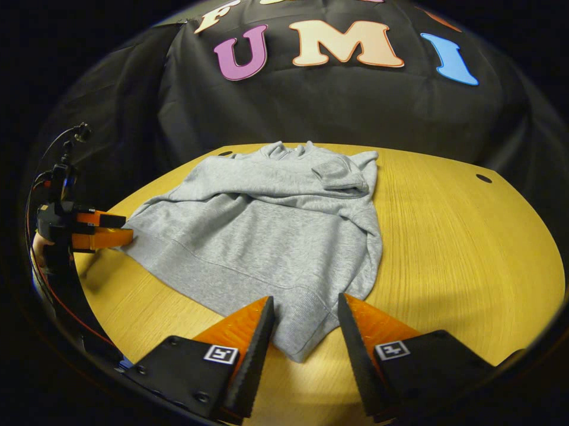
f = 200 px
Which of these is closer to the viewer: the point at (193, 126) or the point at (435, 259)? Answer in a sentence.
The point at (435, 259) is nearer.
From where the camera is, is the point at (250, 235) the more distant one compared to the point at (389, 312)? (Y/N)
Y
The point at (324, 254) — depth? Answer in a sentence.
The point at (324, 254) sits about 7 in away.
Guess how far the point at (342, 188) is from the lens. Answer in a sentence.
The depth is 10 in.
